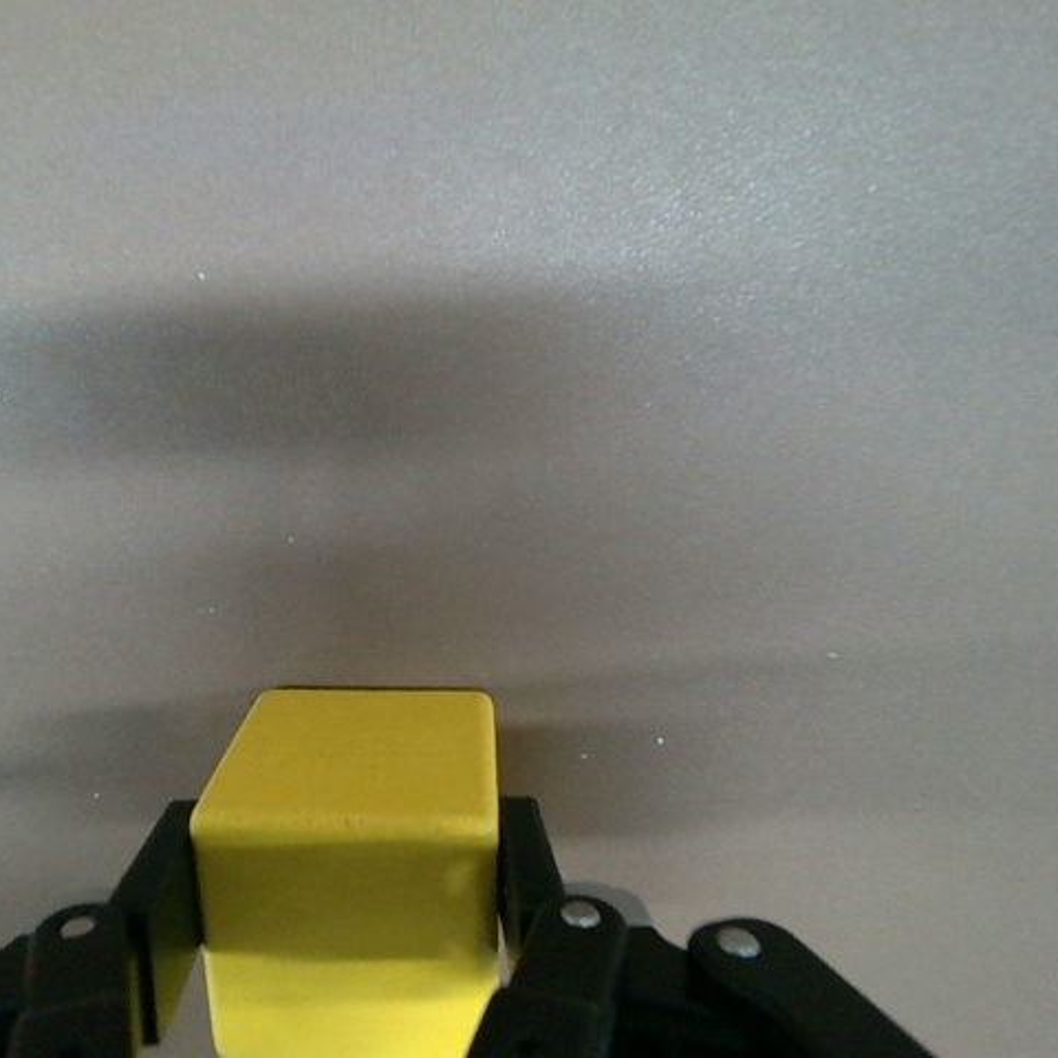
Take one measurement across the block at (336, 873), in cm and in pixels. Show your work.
Physical size ≈ 4.8 cm
Endpoints: (197, 873), (497, 873)
Apparent size = 497 − 197 = 300 px
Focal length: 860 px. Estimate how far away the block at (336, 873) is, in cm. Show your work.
Depth = focal length × physical size ÷ apparent size = 860 × 4.8 ÷ 300 = 13.8 cm
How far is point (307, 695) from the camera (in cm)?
17.9
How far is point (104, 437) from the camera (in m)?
0.173
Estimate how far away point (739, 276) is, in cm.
15.4
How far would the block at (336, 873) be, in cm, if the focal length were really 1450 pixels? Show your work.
Depth = focal length × physical size ÷ apparent size = 1450 × 4.8 ÷ 300 = 23.2 cm
